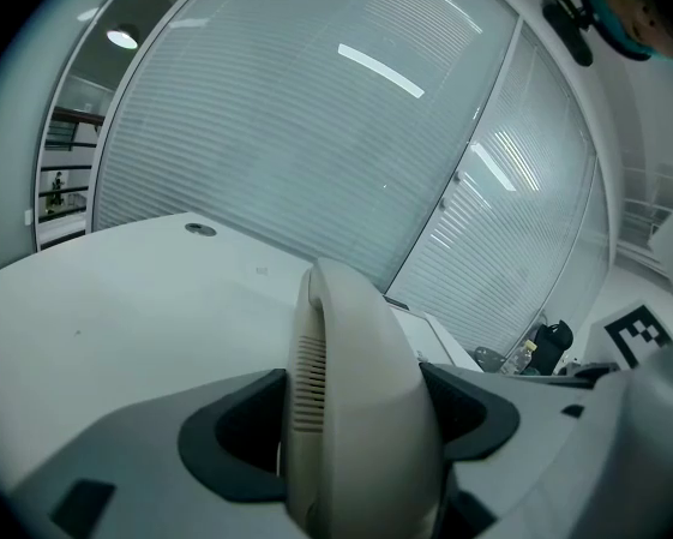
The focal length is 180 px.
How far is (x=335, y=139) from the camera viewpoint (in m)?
0.396

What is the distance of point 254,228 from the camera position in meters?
0.455

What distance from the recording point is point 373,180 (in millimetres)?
441

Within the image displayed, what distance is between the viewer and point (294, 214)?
45.4 cm

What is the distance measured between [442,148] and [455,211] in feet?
0.641

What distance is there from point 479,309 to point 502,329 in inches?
12.53

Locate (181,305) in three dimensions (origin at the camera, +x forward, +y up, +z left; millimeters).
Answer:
(175, -40, 180)

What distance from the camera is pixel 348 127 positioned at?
386 mm

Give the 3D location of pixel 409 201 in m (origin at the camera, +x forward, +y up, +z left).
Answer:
(0.467, 0.194, -0.203)

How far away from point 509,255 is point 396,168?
60.0 cm

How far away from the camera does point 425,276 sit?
55.2cm

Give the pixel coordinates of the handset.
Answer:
(359, 432)

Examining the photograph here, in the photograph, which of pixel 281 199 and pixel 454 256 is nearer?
pixel 281 199

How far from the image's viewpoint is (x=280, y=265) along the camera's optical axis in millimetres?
373

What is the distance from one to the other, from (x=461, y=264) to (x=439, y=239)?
0.473 ft

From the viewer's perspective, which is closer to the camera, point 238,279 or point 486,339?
point 238,279

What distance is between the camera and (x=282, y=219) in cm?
45.5

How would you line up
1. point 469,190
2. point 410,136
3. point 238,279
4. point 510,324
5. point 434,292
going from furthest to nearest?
1. point 510,324
2. point 434,292
3. point 469,190
4. point 410,136
5. point 238,279
